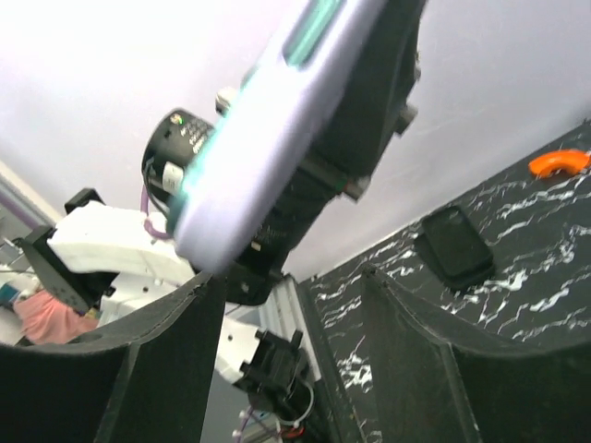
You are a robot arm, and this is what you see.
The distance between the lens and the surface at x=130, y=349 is 7 cm.
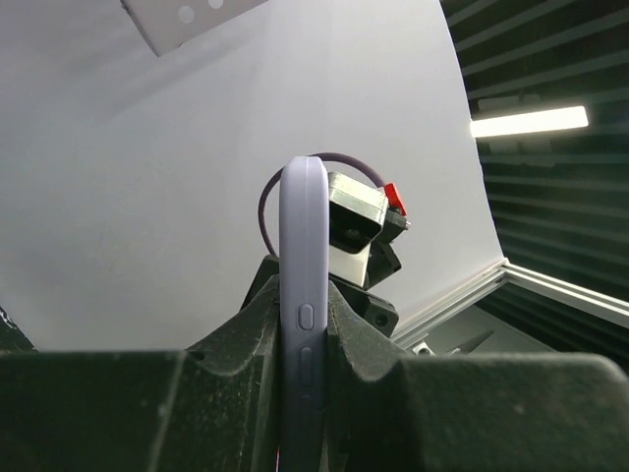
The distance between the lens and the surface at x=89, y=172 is 66 cm.
